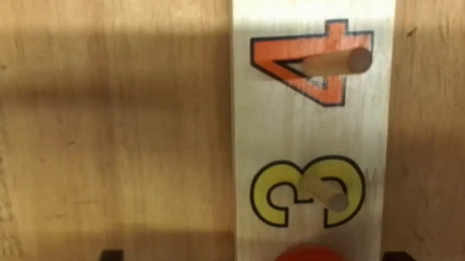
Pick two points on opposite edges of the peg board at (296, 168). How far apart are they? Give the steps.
Physical size ≈ 5.5 cm
Edges: (234, 168), (384, 168)
Size in the image = 384 − 234 = 150 px
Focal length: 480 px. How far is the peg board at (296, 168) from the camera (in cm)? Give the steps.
Distance from the camera = focal length × physical size ÷ size in the image = 480 × 5.5 ÷ 150 = 17.6 cm
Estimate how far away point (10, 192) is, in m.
0.188
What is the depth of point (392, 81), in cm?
17.5
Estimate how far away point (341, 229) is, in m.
0.184
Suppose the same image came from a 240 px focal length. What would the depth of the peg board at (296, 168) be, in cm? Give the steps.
Distance from the camera = focal length × physical size ÷ size in the image = 240 × 5.5 ÷ 150 = 8.8 cm
